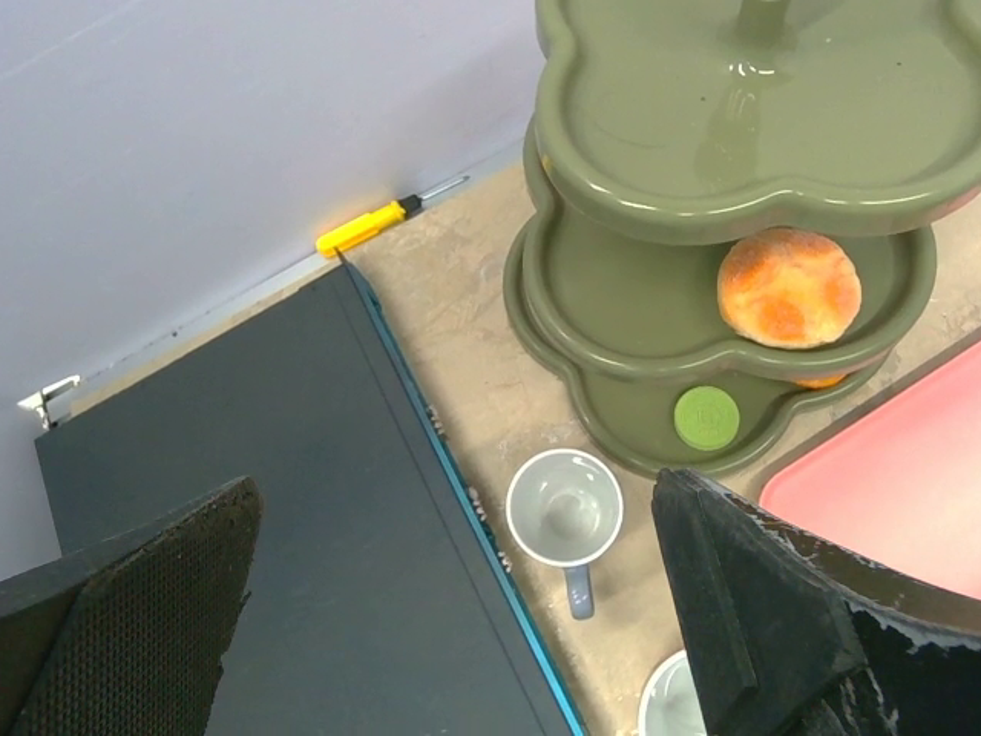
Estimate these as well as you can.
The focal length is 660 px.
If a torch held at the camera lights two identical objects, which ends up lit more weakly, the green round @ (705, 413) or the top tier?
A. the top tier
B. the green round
B
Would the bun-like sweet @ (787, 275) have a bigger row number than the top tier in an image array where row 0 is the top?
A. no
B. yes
B
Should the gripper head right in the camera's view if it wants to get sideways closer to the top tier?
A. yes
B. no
A
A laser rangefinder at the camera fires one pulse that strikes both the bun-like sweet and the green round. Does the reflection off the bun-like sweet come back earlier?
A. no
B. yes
B
